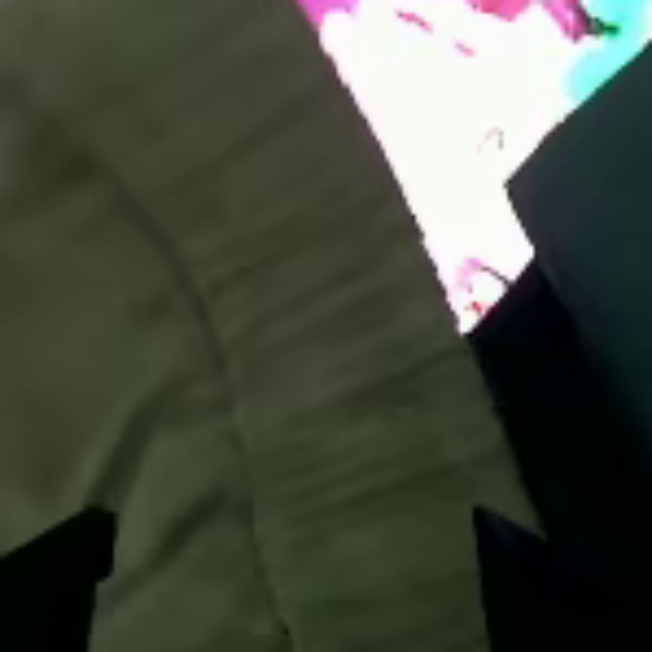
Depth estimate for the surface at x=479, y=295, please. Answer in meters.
That's 0.268 metres.

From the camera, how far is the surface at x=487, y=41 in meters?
Maybe 0.269 metres.

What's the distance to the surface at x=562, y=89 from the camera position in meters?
0.265 metres or so.

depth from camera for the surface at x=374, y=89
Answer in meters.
The surface at x=374, y=89 sits about 0.273 metres away.

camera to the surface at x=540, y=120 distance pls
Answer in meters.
The surface at x=540, y=120 sits about 0.266 metres away.

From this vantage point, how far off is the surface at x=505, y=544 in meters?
0.148 metres from the camera.

